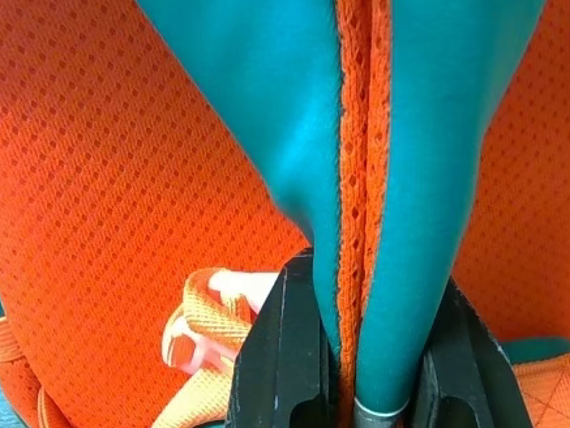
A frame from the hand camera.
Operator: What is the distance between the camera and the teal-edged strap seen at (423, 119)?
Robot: 6.6 cm or so.
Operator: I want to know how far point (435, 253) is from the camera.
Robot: Looks like 7.4 cm.
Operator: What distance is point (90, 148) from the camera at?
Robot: Estimated at 12.2 cm.
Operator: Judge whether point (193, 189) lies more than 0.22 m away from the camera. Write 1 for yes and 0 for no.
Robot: 0
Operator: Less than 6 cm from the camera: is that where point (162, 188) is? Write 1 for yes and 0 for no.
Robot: 0
